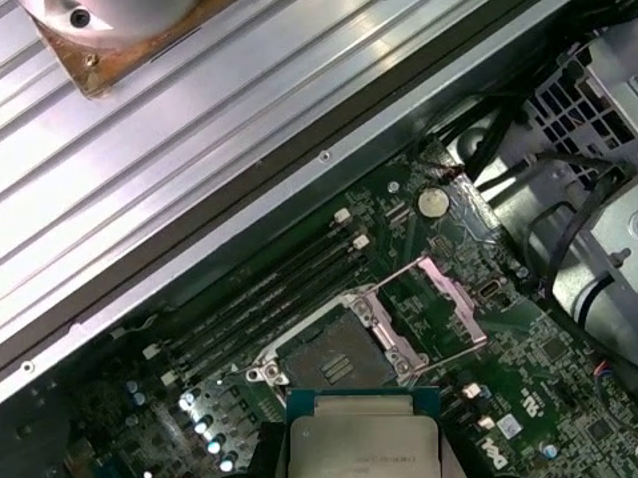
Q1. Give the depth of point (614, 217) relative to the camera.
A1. approx. 26.1 centimeters

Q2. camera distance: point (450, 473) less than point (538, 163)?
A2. yes

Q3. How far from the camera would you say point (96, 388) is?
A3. approx. 34.7 centimeters

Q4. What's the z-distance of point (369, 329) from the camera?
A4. approx. 33.9 centimeters

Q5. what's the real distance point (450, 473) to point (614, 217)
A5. approx. 18.7 centimeters

